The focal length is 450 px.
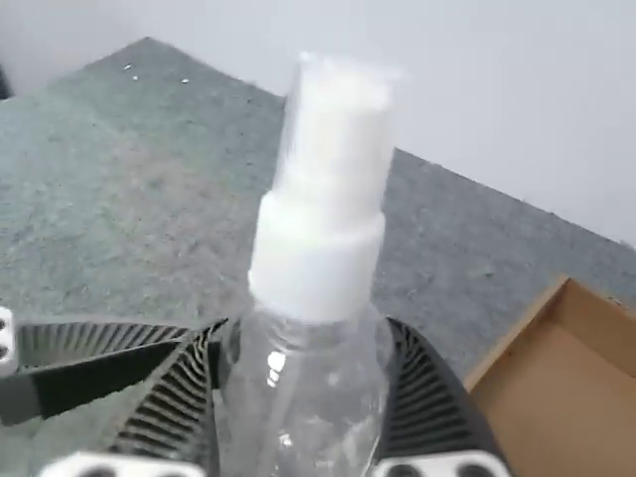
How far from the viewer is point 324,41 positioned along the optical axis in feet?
1.812

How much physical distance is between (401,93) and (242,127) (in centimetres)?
19.7

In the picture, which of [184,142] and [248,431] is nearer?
[248,431]

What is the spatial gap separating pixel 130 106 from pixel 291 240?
53.7 cm

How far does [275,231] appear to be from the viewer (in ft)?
0.296

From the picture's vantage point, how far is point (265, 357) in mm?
102

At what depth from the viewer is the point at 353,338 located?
101 mm

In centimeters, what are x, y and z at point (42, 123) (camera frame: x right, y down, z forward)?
(-33.1, -13.4, 52.2)

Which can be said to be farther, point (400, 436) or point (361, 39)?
point (361, 39)

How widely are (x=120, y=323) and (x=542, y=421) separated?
13.04 inches

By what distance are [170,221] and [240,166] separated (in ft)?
0.354

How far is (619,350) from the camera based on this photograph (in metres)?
0.383

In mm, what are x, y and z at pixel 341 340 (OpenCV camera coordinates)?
(3, 23, 100)

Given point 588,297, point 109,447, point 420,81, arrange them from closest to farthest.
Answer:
point 109,447
point 588,297
point 420,81

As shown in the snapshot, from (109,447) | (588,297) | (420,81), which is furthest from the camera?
(420,81)

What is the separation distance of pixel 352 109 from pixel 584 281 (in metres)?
0.467

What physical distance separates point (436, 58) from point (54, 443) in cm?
49.0

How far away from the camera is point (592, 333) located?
1.281 ft

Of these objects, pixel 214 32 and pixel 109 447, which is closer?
pixel 109 447

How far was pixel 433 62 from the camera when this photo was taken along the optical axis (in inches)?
19.57

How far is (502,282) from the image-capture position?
0.445 meters

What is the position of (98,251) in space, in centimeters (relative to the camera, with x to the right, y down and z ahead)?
(-20.5, 1.1, 40.4)

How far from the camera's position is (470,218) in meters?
0.502
